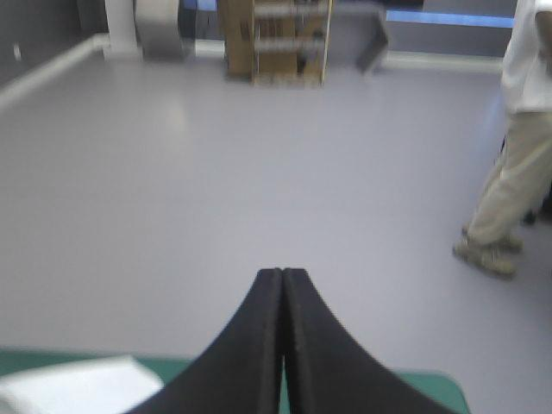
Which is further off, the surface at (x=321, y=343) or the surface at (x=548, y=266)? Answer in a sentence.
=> Of the surface at (x=321, y=343) and the surface at (x=548, y=266), the one farther from the camera is the surface at (x=548, y=266).
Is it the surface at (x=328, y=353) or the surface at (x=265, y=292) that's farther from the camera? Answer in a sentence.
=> Checking the surface at (x=328, y=353) against the surface at (x=265, y=292), the farther from the camera turns out to be the surface at (x=265, y=292).
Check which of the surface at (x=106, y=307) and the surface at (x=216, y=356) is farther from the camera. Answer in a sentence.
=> Between the surface at (x=106, y=307) and the surface at (x=216, y=356), the one lying at greater depth is the surface at (x=106, y=307).
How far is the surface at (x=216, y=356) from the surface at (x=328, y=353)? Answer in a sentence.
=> distance from the surface at (x=216, y=356) to the surface at (x=328, y=353) is roughly 20 mm
